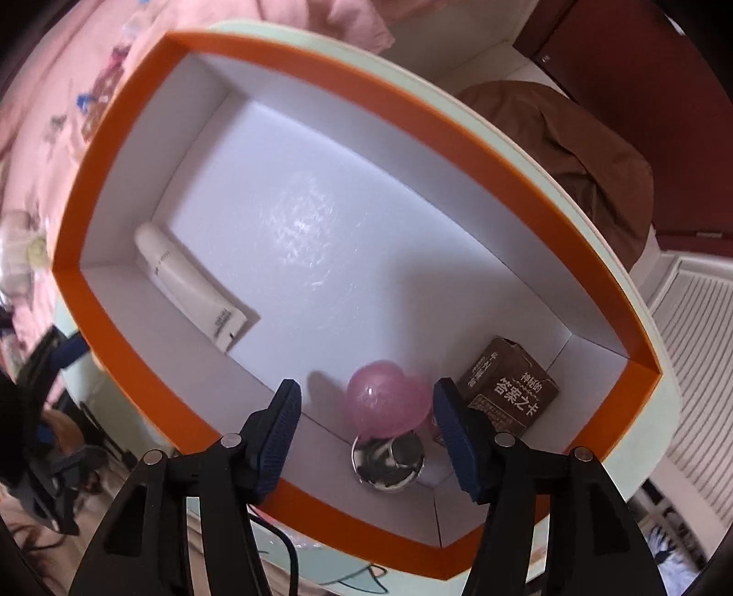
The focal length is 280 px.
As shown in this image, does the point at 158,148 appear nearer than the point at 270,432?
No

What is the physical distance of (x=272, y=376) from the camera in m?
0.168

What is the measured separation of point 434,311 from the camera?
15.5 cm

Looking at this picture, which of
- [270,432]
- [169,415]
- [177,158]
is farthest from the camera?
[177,158]

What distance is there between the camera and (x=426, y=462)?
0.175m

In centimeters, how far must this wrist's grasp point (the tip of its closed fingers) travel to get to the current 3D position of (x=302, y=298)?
6.4

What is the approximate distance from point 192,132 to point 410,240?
0.158m

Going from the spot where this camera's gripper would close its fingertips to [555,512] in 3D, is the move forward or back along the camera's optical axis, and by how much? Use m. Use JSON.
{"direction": "back", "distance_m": 0.079}

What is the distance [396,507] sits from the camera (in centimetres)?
14.6

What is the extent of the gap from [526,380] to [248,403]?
0.516ft

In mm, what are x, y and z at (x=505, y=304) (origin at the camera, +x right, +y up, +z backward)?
(82, 4, -152)

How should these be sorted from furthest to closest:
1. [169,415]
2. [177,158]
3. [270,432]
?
[177,158], [169,415], [270,432]

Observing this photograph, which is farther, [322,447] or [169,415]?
[322,447]

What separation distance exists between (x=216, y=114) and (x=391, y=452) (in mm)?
240

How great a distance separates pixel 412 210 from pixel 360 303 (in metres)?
0.059

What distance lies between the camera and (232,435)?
0.245ft

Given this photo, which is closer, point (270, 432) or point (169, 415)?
point (270, 432)

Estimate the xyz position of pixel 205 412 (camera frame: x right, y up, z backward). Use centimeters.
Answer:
(-8.4, -5.3, -12.4)

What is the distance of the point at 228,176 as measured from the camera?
146 mm

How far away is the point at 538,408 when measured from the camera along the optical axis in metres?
0.135

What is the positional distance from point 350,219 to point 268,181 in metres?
0.055

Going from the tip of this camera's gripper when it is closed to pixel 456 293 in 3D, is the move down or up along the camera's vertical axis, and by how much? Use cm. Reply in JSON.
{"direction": "up", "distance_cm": 4.6}

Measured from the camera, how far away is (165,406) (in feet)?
0.357

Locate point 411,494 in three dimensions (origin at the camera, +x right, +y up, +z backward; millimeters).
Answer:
(31, -125, -162)

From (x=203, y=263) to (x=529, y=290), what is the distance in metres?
0.200

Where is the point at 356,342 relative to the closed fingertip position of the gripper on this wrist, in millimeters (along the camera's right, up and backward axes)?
(-6, 19, -31)

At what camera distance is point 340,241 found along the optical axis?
5.95 inches
